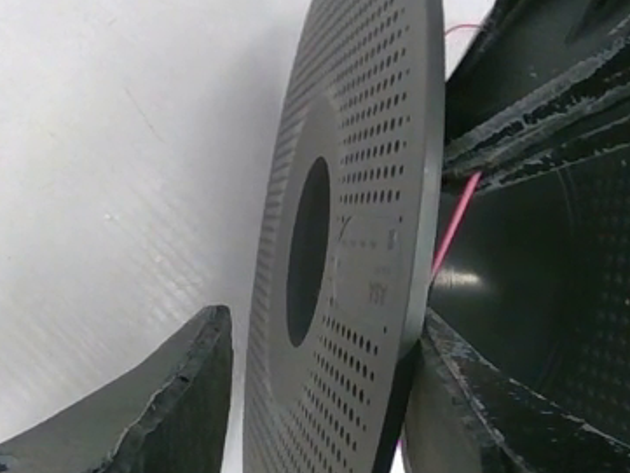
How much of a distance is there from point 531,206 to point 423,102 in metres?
0.188

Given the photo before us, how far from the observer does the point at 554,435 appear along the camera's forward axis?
3.29 inches

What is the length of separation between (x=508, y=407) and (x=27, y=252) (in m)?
0.243

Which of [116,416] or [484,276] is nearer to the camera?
[116,416]

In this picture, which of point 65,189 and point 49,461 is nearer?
point 49,461

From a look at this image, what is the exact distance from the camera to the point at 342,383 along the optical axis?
0.485 feet

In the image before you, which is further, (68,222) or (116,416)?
(68,222)

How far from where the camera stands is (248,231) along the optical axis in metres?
0.314

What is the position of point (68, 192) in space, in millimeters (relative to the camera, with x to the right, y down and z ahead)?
(-97, -17, 300)

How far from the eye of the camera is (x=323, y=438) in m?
0.153

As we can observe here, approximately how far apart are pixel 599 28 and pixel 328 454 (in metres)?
0.092

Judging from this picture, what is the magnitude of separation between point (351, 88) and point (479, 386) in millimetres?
85

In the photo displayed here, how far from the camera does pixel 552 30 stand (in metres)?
0.121

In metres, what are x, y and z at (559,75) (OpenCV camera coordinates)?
(0.037, -0.024, 0.114)

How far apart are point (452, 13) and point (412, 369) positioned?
258 millimetres

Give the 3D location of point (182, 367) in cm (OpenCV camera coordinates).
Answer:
(-1.9, 1.8, 10.8)

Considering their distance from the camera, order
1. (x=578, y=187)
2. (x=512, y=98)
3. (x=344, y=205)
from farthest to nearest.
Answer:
1. (x=578, y=187)
2. (x=344, y=205)
3. (x=512, y=98)

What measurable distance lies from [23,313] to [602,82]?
0.798 feet

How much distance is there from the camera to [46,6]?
0.306m

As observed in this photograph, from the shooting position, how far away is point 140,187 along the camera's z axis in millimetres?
306

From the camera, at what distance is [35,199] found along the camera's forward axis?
0.973ft

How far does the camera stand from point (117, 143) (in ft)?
1.003

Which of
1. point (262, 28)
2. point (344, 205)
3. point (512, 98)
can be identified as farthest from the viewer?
point (262, 28)
